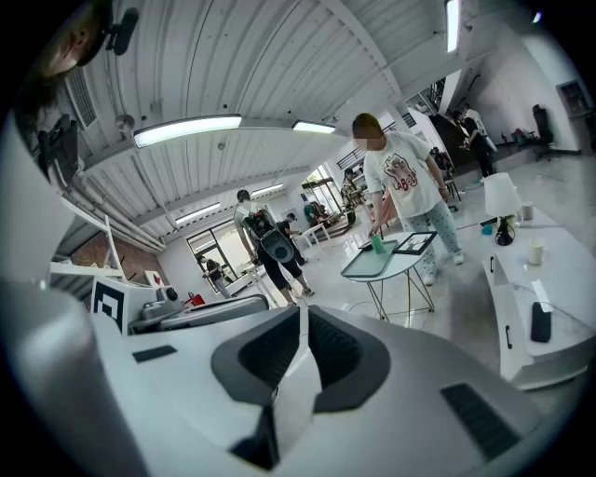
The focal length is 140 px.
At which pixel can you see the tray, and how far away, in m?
(372, 265), 0.654 m

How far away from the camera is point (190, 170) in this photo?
6.837 feet

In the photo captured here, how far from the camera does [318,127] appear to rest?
2285 millimetres

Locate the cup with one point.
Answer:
(377, 244)

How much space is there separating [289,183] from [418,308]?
15.790ft

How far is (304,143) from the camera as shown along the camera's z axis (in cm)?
328.7

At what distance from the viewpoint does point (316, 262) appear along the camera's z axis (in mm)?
3397

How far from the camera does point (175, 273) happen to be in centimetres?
350.0

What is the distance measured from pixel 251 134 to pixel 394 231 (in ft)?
10.758

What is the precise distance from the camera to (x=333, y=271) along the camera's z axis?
2407 millimetres

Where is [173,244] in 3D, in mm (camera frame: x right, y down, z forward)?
(-4164, 242, 3654)

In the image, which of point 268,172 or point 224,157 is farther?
point 268,172

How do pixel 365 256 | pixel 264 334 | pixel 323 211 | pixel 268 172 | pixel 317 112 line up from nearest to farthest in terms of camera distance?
pixel 264 334
pixel 365 256
pixel 317 112
pixel 268 172
pixel 323 211

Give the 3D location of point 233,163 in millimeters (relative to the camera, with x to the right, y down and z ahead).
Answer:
(-1476, -1594, 2668)

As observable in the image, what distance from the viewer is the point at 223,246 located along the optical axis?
445.0cm

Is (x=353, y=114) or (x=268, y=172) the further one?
(x=268, y=172)

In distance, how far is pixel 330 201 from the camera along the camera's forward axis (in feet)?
15.758

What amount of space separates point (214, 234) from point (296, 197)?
10.430ft

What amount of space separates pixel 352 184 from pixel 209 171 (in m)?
2.993
